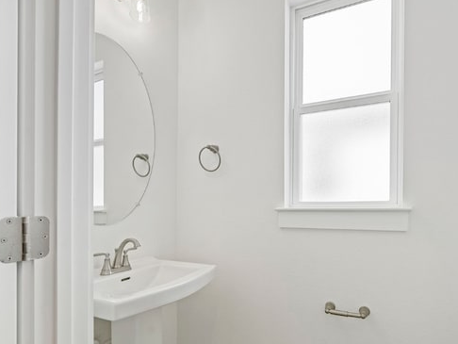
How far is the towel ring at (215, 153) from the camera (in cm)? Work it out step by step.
Opposite edges: (209, 144), (209, 172)
Actual size: about 16.5 cm
Size in the image = 172 - 144 = 28 px
Focal length: about 320 px
Distance = focal length * actual size / size in the image = 320 * 16.5 / 28 = 188.6 cm
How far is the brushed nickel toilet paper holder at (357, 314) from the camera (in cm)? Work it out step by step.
Opposite edges: (324, 307), (370, 313)
Actual size: about 21.4 cm
Size in the image = sqrt((370 - 324)^2 + (313 - 307)^2) = 46 px
Distance = focal length * actual size / size in the image = 320 * 21.4 / 46 = 148.9 cm
